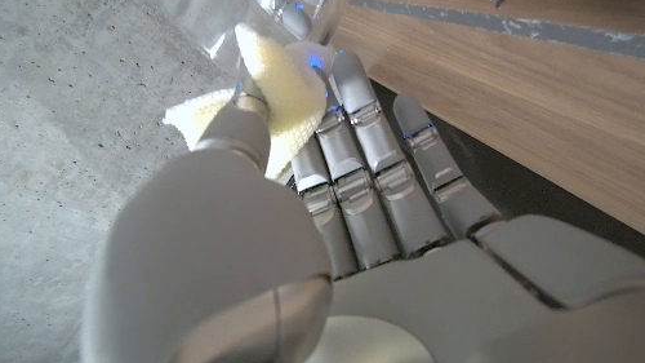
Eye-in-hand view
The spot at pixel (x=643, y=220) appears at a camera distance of 0.283 m.
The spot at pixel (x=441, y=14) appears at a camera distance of 0.297 m.
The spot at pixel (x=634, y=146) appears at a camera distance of 0.226 m.
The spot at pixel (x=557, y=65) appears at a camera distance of 0.227 m.
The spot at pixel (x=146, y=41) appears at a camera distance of 0.674 m.
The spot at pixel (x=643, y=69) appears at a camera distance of 0.176 m.
